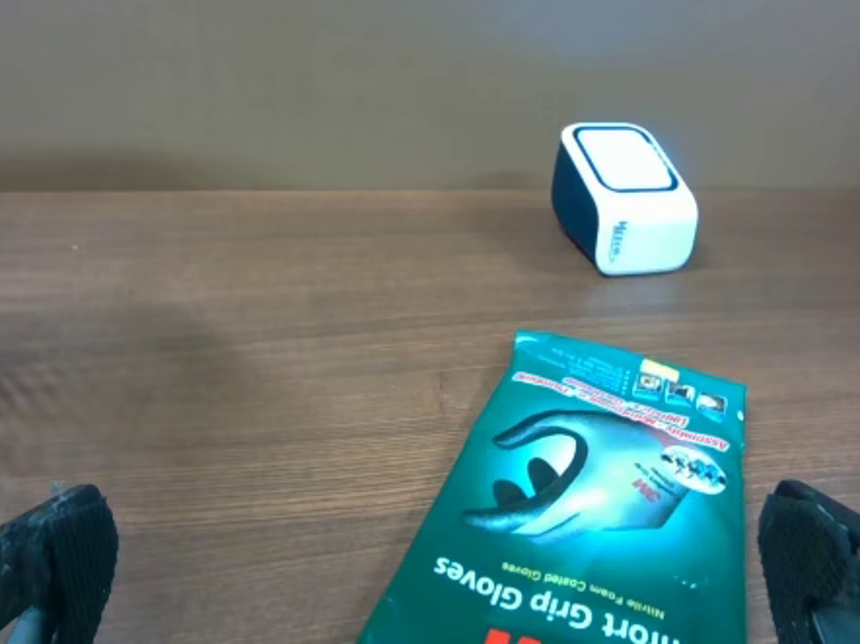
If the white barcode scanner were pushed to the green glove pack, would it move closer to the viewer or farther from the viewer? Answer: Closer
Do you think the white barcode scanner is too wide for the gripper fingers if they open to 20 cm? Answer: No
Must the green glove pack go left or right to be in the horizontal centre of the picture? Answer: Left
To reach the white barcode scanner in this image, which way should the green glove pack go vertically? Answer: Up
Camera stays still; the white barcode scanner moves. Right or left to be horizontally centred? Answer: Left
